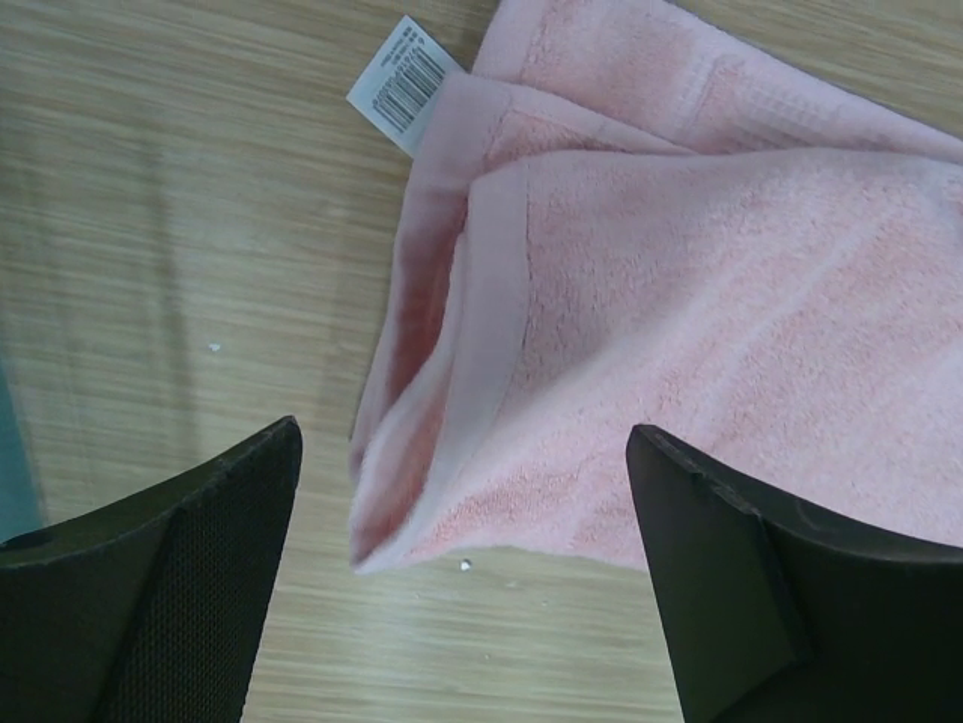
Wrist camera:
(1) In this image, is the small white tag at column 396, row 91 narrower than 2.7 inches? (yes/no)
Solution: Yes.
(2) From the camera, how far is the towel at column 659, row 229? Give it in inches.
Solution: 7.1 inches.
